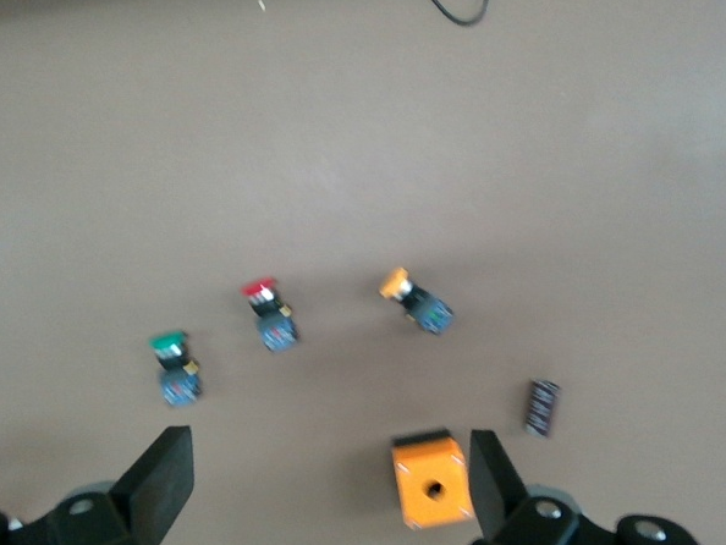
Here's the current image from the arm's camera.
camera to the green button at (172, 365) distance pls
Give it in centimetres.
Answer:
53.8
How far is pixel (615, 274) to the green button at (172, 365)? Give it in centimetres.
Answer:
52.8
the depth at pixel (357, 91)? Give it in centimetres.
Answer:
52.5
